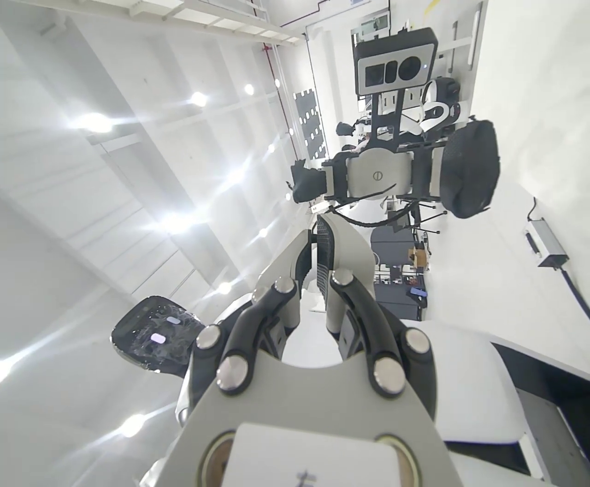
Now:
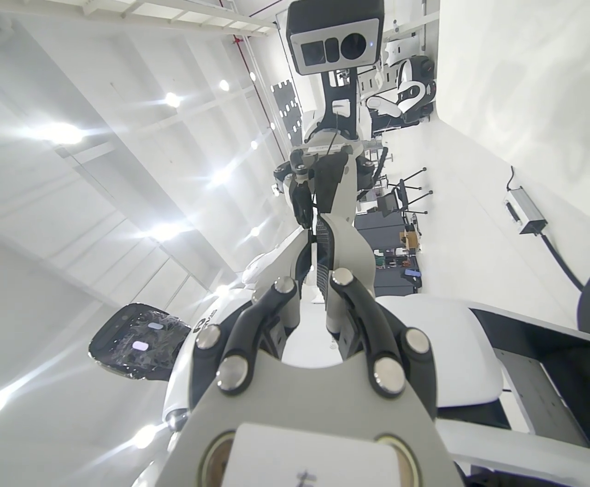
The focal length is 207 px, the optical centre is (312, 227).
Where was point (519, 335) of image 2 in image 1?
[537, 375]
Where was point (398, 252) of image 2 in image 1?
[405, 269]
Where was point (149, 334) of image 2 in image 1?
[167, 327]
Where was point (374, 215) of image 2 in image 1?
[384, 229]
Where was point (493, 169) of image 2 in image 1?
[514, 196]
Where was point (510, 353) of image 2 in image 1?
[527, 393]
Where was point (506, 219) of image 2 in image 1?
[524, 249]
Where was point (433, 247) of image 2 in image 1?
[442, 268]
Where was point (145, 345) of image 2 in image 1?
[163, 338]
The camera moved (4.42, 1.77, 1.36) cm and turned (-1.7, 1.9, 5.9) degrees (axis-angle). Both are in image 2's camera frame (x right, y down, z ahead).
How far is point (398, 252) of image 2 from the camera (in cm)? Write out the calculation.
Same point in image 1: (405, 269)
Lens distortion: small
Without the rotation = (405, 269) rotated by (1.7, -1.9, -5.9) degrees = (400, 253)
Shift in x = 400 − 398 = 2 px, too small to triangulate
Depth by eye ≈ 440.1 cm
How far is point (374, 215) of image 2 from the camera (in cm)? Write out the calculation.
Same point in image 1: (384, 229)
Lens distortion: small
Without the rotation = (384, 229) rotated by (1.7, -1.9, -5.9) degrees = (376, 216)
Shift in x = 376 − 374 = 2 px, too small to triangulate
Depth by eye ≈ 435.6 cm
